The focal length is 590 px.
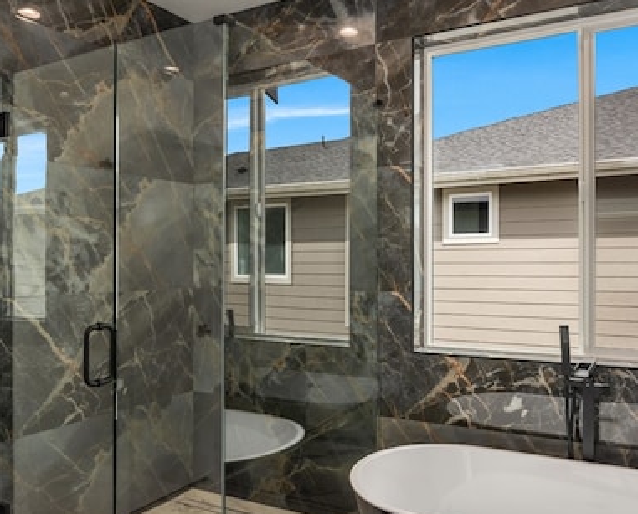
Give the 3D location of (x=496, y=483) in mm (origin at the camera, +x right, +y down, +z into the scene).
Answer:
(732, 931, 2393)

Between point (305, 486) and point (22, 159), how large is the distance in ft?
5.95

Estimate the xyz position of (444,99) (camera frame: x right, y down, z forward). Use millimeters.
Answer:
(635, -791, 2985)

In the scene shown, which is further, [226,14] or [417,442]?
[226,14]

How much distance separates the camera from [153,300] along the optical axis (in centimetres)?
224

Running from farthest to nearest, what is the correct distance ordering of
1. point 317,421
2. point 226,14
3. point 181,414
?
point 226,14, point 317,421, point 181,414

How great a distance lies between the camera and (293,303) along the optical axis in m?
2.37

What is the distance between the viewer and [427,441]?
2775 mm

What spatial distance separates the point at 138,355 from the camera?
2.26m

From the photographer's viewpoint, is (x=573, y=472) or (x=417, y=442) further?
(x=417, y=442)

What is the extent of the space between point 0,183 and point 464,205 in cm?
223

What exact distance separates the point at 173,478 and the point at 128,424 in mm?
267

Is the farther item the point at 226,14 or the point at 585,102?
the point at 226,14

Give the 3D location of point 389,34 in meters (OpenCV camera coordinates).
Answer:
(0.35, -1.10, 2.95)

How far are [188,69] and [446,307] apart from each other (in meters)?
1.79

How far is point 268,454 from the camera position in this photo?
2255mm

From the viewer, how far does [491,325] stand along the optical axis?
3222mm

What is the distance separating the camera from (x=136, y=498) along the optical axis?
91.7 inches

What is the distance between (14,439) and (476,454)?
1.96 meters

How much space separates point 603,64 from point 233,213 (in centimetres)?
178

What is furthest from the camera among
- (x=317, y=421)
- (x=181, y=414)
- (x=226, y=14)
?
(x=226, y=14)

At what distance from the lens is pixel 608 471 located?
7.18ft

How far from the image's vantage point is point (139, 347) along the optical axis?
88.7 inches
